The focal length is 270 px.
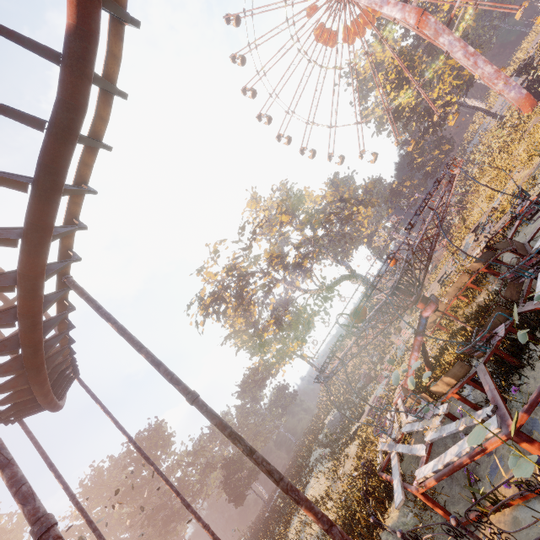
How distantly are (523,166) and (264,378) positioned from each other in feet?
181

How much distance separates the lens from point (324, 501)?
15.1 m

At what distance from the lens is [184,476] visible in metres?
47.0

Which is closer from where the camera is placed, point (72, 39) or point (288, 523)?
point (72, 39)

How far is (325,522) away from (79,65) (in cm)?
686

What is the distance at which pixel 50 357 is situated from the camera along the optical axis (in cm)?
710

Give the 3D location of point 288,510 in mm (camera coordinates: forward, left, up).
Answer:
(19891, -1336, -17746)

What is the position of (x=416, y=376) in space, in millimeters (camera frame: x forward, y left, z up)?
(12977, -7036, -5130)

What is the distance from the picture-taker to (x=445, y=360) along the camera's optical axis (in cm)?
1029

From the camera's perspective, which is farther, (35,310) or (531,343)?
(531,343)

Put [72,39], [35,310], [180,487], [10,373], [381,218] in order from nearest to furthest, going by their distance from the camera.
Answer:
[72,39] < [35,310] < [10,373] < [180,487] < [381,218]

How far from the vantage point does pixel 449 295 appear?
13.2m

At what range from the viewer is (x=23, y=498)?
297cm

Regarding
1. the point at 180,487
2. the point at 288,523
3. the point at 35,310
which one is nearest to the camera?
the point at 35,310

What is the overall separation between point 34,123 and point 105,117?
1627 mm

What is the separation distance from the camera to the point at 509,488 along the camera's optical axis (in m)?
5.35

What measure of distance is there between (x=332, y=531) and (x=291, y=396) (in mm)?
64010

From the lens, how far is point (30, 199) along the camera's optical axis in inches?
155

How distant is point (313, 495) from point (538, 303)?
17945 millimetres

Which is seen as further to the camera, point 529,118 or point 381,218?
point 381,218

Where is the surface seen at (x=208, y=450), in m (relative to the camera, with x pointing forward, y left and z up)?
(61.19, 13.86, -41.01)

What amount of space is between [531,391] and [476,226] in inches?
843

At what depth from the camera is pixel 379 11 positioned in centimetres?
3609
